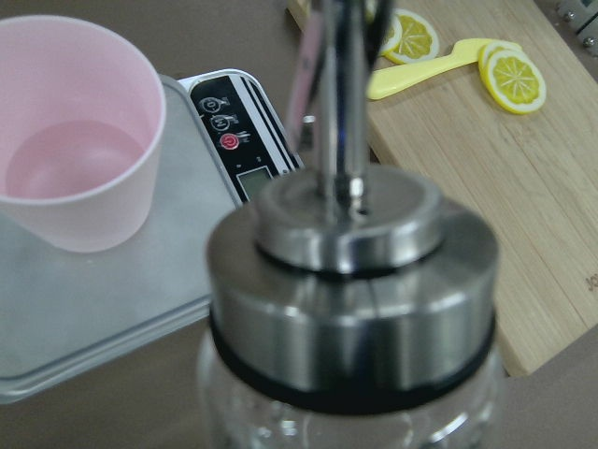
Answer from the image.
The distance from the camera to the spot at pixel (x=83, y=292) is 206 millimetres.
In camera coordinates, the spot at pixel (x=51, y=240) has a depth of 182 millimetres.
From where the picture was taken, the spot at pixel (x=270, y=137) is about 282 millimetres away.
The spot at pixel (x=392, y=152) lies at roughly 308 millimetres from the camera.
The front-to-back separation from the spot at pixel (x=81, y=310) back to the spot at pixel (x=250, y=130) is 77 millimetres.
From where the picture was taken, the spot at pixel (x=497, y=147) is about 333 millimetres away.
